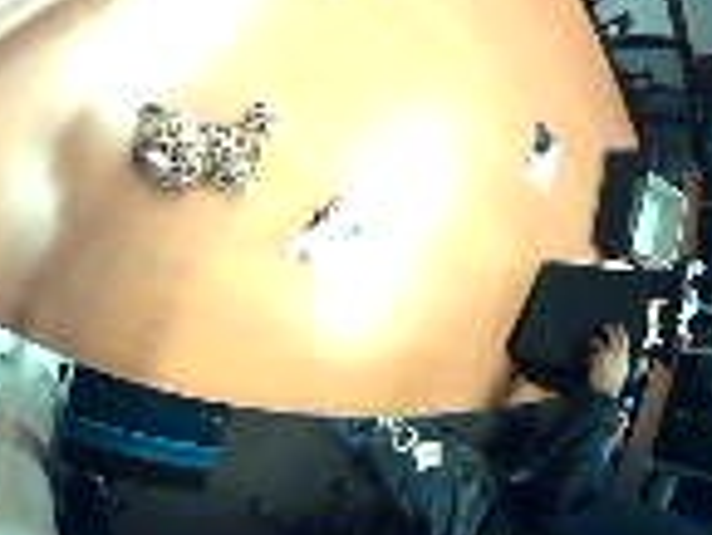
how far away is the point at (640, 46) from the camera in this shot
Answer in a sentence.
It's about 105.7 cm away.
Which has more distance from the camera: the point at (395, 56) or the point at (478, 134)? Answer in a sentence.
I'd go with the point at (478, 134).
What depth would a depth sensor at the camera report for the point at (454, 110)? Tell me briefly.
Estimated at 65.0 cm.
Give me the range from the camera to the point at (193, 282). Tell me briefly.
47.3 cm.
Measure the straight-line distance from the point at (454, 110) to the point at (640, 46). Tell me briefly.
roughly 126.2 cm
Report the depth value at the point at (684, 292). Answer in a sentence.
The point at (684, 292) sits about 117.4 cm away.
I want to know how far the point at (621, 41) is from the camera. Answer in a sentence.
It's about 111.5 cm away.
